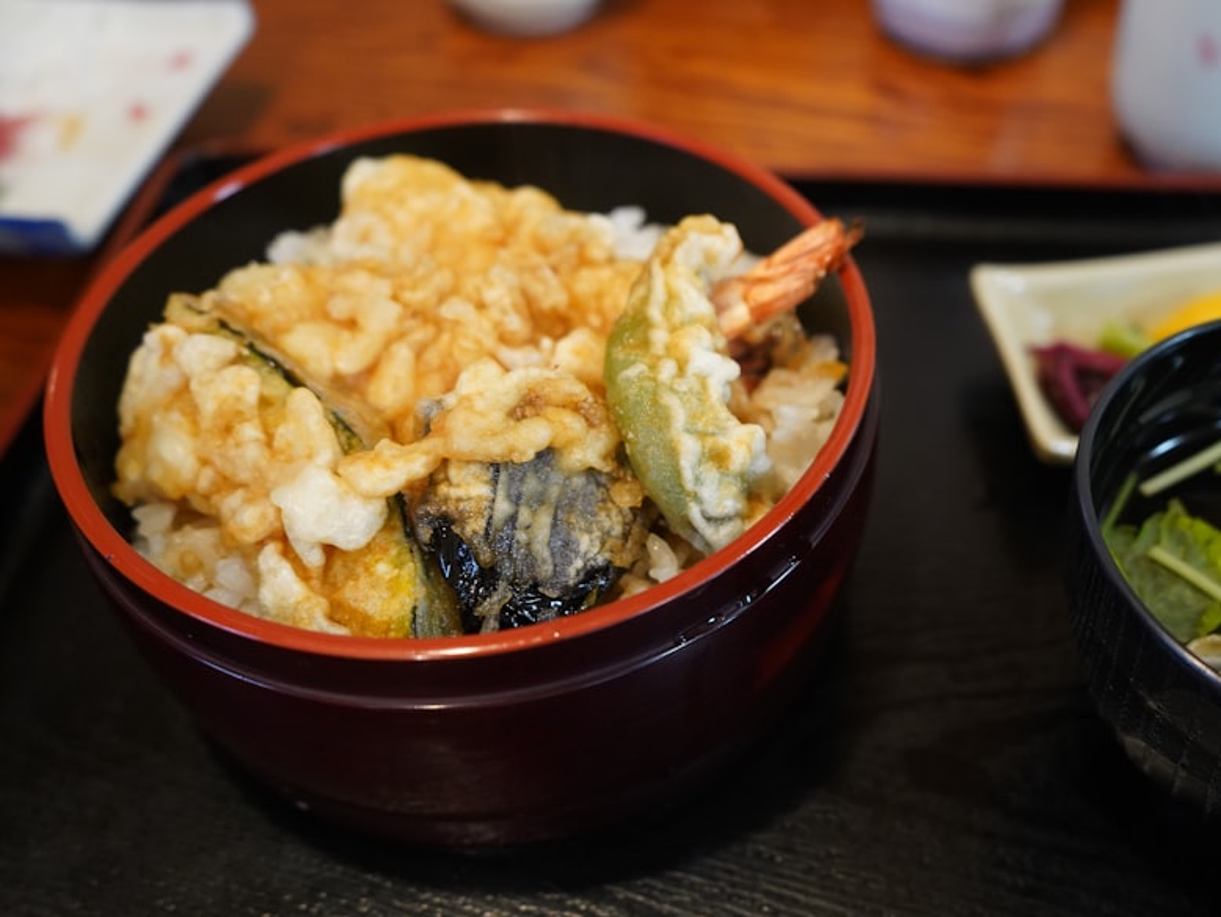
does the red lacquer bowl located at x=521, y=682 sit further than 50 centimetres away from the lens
no
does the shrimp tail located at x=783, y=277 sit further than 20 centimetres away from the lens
yes
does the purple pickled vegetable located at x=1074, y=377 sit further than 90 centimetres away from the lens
no
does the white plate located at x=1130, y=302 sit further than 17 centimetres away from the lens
yes
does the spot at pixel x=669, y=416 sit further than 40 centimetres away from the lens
no
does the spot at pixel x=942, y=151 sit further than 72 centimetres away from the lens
no
